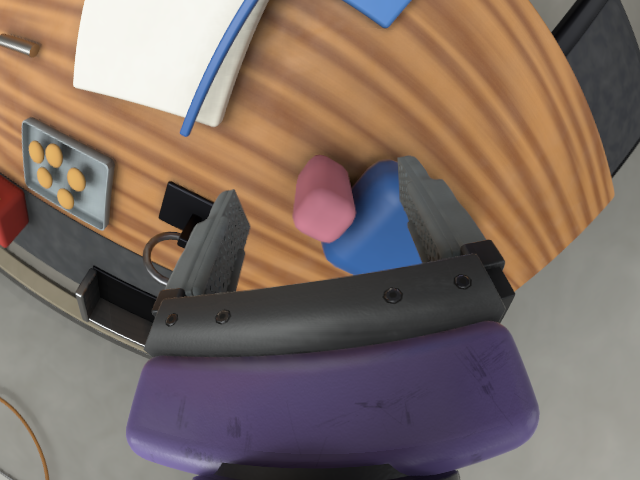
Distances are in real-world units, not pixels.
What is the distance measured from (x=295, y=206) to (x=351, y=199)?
51 millimetres

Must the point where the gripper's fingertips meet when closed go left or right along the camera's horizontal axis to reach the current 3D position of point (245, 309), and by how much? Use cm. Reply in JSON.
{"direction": "left", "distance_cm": 1.8}

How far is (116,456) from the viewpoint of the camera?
1.217 meters

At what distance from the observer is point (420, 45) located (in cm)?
21.2

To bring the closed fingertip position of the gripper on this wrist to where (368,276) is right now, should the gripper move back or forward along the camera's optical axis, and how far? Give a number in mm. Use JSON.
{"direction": "back", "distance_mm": 84}

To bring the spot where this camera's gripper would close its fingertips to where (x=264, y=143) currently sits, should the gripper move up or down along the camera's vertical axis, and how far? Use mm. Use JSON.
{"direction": "up", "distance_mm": 81}

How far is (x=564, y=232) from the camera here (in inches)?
14.69

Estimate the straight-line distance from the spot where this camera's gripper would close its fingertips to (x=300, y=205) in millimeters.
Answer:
87

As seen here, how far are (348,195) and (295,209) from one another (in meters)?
0.049

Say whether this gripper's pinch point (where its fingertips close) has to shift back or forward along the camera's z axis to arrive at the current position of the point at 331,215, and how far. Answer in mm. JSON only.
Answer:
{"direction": "forward", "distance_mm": 78}

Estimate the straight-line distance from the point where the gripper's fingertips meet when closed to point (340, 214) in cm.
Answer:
8.1

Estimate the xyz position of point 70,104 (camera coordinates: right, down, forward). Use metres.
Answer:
(-0.329, -0.179, 0.220)

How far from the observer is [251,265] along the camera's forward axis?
410 mm

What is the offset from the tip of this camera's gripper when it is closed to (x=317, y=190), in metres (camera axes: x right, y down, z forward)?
(-0.001, -0.015, 0.076)

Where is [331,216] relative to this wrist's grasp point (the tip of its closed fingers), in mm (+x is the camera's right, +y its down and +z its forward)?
(11, 7, 78)

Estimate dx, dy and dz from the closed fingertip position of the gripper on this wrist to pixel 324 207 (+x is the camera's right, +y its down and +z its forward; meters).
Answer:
(0.005, -0.001, 0.074)

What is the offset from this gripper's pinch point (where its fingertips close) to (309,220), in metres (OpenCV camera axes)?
(-0.008, 0.010, 0.082)

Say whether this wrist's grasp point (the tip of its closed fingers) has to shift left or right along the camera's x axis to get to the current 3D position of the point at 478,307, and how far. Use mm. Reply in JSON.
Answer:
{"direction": "right", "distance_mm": 36}

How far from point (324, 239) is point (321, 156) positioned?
0.307 feet

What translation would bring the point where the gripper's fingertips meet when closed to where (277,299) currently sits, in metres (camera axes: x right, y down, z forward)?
(-0.010, 0.042, -0.084)
